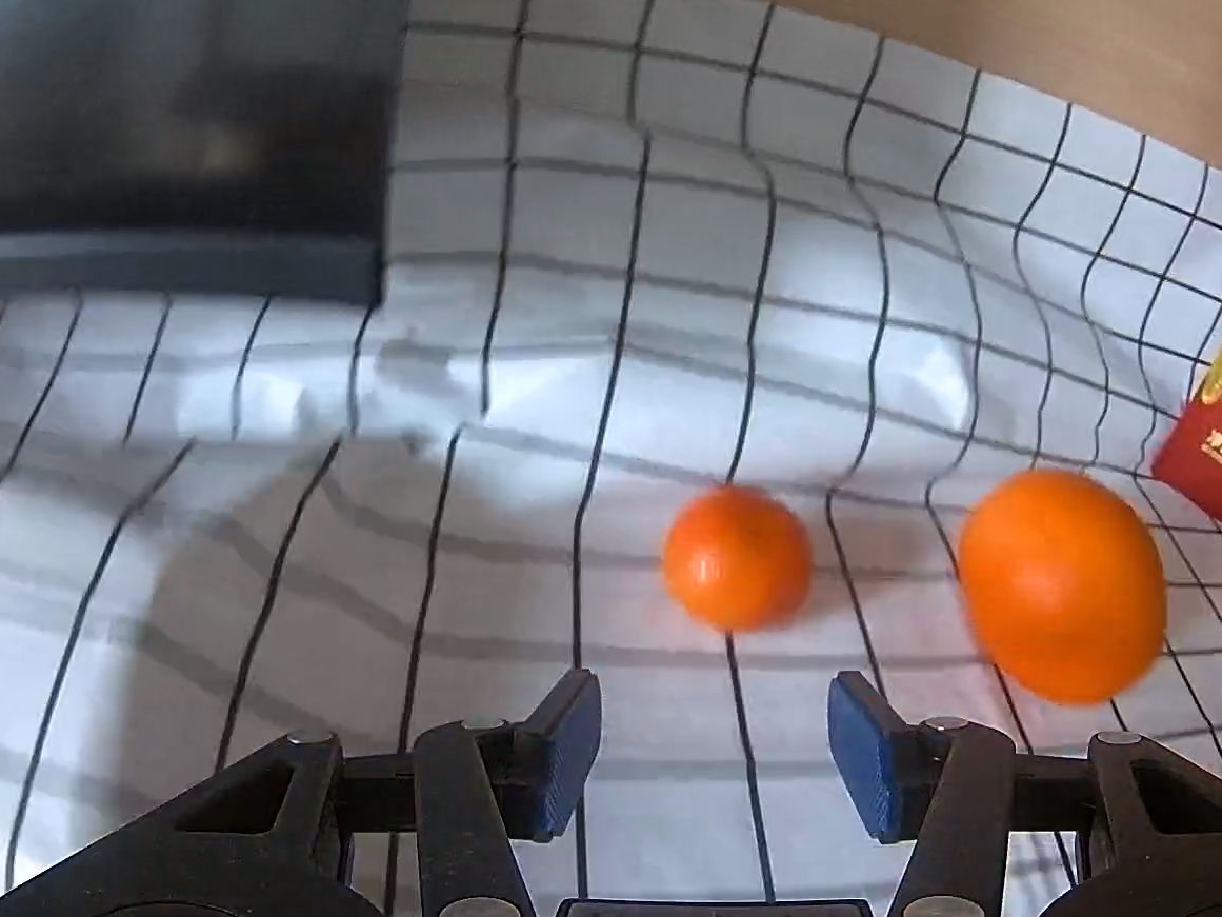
Suppose the big orange at (x=1062, y=575) gets packed so it sits right over the tiny orange fruit at (x=735, y=556). In the photo, does the big orange at (x=1062, y=575) move right or left?
Answer:
left
If you reflected this image in a mirror held along its bottom edge, would the reflection show the big orange at (x=1062, y=575) to the right or left of the tiny orange fruit at (x=735, y=556)?
Answer:
right
